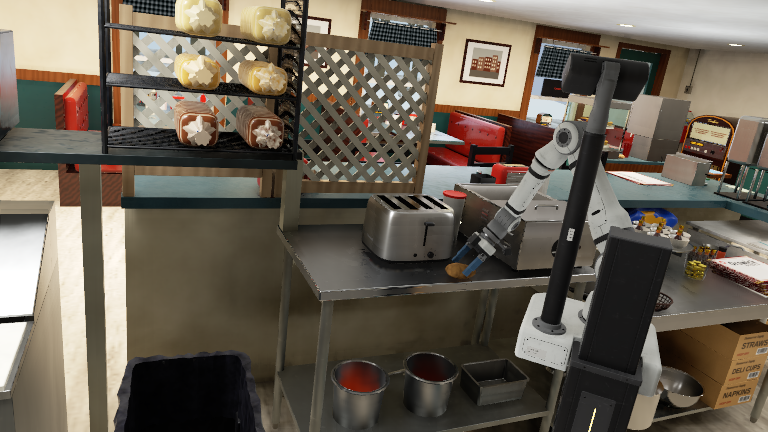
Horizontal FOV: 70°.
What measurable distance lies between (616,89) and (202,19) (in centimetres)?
106.0

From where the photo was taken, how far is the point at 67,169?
4712 mm

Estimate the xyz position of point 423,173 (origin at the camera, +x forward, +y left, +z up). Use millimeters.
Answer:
(2455, -176, 189)

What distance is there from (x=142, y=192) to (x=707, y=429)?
2914 millimetres

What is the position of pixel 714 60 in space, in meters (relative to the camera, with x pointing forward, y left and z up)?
(8.191, -4.906, 2.308)

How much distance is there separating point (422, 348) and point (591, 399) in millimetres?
1765

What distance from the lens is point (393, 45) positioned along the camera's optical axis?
2216 mm

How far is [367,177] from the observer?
7.763 ft

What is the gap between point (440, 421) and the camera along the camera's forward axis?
7.029ft

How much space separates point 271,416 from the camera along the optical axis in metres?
2.499

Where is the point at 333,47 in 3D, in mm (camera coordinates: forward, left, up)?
(2126, 195, 649)

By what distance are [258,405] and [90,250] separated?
904mm

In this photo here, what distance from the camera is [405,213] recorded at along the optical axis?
1886 mm

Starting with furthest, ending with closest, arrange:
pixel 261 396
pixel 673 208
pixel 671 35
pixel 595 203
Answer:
pixel 671 35
pixel 673 208
pixel 261 396
pixel 595 203

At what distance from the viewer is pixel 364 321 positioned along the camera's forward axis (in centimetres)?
285.3

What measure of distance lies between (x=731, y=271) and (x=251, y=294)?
2.330 metres

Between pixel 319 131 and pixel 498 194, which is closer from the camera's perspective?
pixel 498 194

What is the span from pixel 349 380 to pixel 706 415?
2.044m

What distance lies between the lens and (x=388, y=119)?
231.7 centimetres

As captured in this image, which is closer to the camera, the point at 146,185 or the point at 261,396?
the point at 146,185

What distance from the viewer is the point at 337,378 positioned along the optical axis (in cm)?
211.9

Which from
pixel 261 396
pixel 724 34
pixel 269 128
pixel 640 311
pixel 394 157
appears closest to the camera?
pixel 640 311

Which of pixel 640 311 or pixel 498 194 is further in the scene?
pixel 498 194
